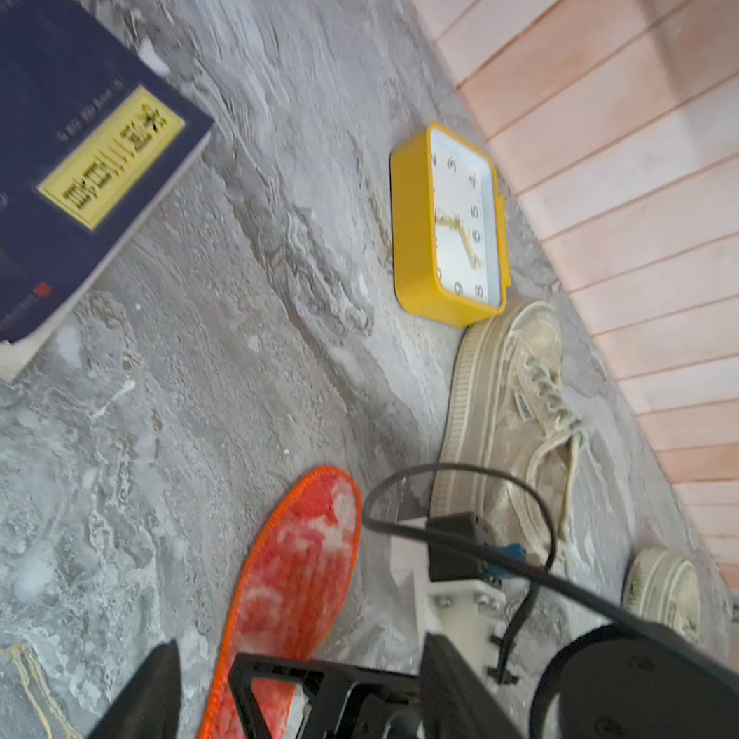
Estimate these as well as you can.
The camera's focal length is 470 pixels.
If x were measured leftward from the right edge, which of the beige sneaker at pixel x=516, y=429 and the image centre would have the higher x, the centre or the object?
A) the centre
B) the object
A
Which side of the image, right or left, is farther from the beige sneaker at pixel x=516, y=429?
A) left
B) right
A
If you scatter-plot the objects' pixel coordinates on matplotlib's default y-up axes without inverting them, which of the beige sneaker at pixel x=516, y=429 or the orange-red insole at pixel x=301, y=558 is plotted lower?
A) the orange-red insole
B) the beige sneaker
B
